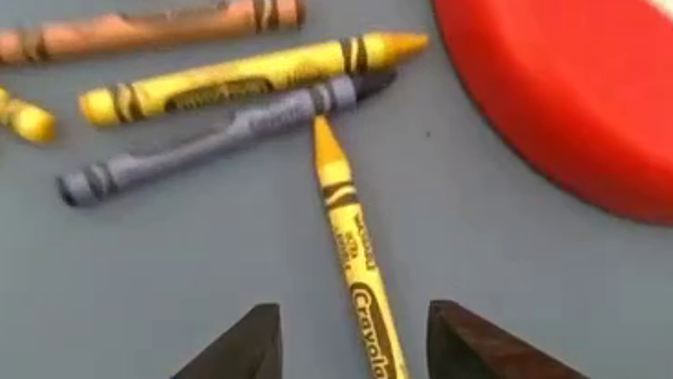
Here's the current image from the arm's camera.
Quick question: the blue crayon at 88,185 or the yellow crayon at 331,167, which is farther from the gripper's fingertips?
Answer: the blue crayon
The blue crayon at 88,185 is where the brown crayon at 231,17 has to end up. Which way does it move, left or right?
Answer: left
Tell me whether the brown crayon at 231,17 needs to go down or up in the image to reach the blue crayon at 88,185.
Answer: down
